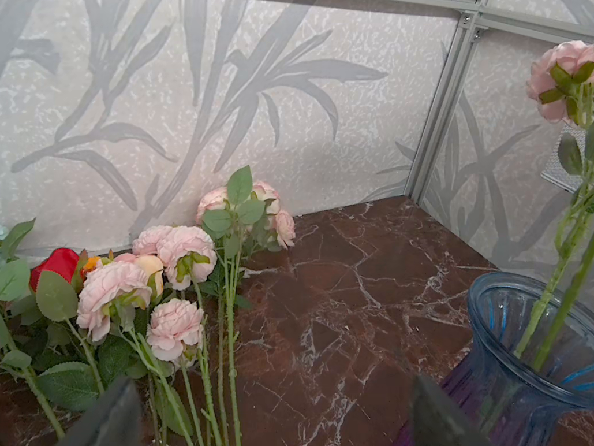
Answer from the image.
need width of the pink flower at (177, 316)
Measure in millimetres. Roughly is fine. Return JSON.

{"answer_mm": 56}

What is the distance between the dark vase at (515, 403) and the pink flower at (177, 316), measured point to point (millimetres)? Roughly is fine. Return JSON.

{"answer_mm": 307}

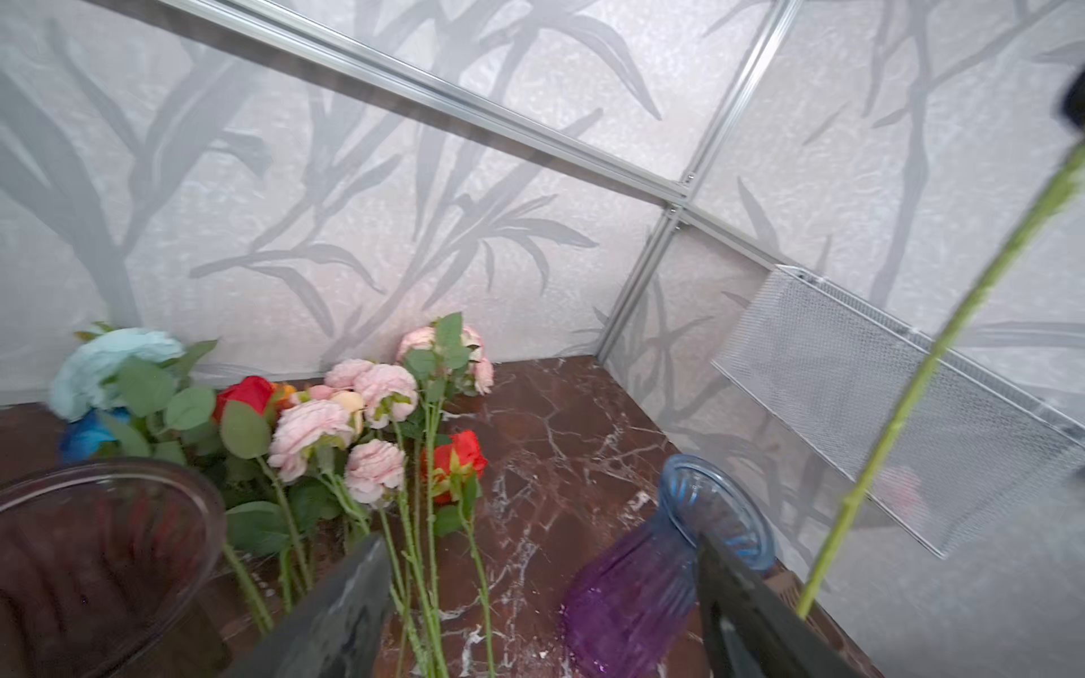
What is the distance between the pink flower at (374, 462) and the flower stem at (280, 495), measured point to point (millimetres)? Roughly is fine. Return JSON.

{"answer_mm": 83}

